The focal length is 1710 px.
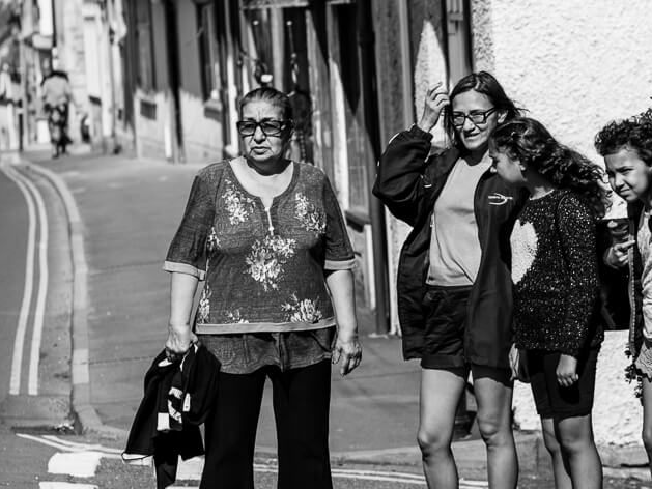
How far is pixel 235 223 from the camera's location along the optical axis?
693 cm

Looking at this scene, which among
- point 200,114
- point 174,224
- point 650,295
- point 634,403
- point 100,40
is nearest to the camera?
point 650,295

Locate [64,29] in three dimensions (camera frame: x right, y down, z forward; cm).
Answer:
(-748, -616, 4959)

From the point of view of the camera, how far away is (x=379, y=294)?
14.5 meters

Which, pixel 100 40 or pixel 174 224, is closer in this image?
pixel 174 224

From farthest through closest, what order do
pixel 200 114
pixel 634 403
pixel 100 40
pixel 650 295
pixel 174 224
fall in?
pixel 100 40 > pixel 200 114 > pixel 174 224 > pixel 634 403 > pixel 650 295

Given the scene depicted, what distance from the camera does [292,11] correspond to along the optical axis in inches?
825

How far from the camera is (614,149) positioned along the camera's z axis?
21.1 ft

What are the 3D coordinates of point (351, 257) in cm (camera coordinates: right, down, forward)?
(11, 5, 723)

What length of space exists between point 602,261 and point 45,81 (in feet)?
113

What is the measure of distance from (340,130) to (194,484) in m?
8.31

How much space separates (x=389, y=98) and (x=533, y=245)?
7918mm

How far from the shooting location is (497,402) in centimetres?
705

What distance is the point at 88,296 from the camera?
1732cm

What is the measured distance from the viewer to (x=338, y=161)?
1830 cm

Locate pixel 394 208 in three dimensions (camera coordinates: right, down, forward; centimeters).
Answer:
(29, -15, 725)

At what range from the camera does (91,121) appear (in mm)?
46386

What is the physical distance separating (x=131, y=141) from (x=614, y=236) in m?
32.1

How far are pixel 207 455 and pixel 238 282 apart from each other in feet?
2.44

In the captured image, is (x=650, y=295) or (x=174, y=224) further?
(x=174, y=224)

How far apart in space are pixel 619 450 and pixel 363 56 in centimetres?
606

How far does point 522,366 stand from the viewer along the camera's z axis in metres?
6.95
